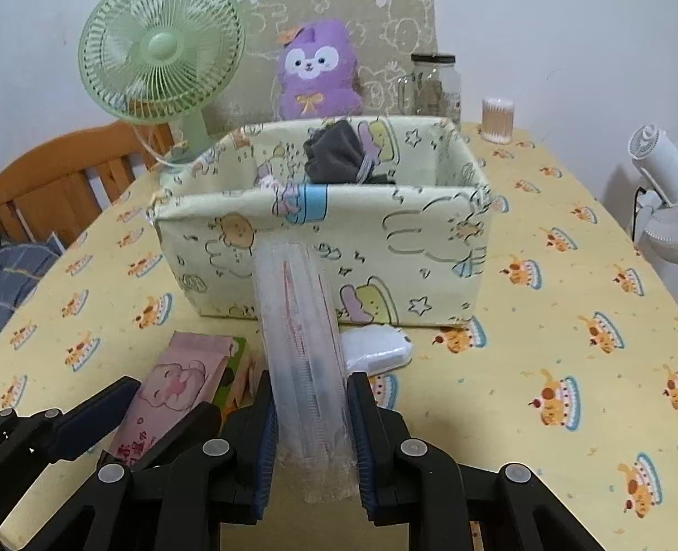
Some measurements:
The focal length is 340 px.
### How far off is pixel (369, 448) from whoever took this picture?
76 millimeters

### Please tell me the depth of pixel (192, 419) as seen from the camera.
111 millimeters

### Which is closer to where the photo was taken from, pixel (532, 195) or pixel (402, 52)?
pixel (532, 195)

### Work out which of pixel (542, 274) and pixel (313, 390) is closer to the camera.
pixel (313, 390)

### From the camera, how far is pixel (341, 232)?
177 millimeters

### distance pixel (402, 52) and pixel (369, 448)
645 millimeters

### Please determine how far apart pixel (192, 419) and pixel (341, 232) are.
114 millimeters

